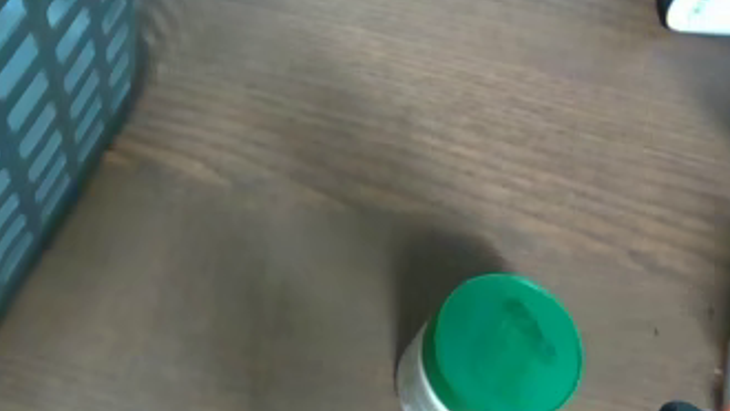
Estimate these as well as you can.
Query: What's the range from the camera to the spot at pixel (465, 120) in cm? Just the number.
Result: 47.3
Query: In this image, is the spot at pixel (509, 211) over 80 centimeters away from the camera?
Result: No
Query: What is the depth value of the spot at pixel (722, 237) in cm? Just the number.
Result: 46.3
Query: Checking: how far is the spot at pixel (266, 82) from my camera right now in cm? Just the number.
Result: 46.3
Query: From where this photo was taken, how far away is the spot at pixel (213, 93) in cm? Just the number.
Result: 45.2
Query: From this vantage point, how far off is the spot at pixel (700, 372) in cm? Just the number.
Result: 42.0
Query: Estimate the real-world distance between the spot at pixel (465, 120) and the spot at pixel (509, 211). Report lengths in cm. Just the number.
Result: 6.8
